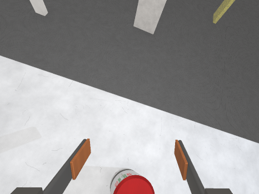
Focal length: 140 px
the point at [47, 148]/the point at [81, 39] closer to camera: point at [47, 148]
the point at [252, 132] camera range (centimetres): 142
depth reading for the point at [84, 26] (centimetres): 161
the point at [112, 97] distance from viewpoint (centimetres): 38
the point at [236, 65] range from camera (centimetres): 180
straight-line distance the point at [11, 7] to the point at [236, 65] (centimetres): 277
range to the point at [11, 7] (centimetres): 155
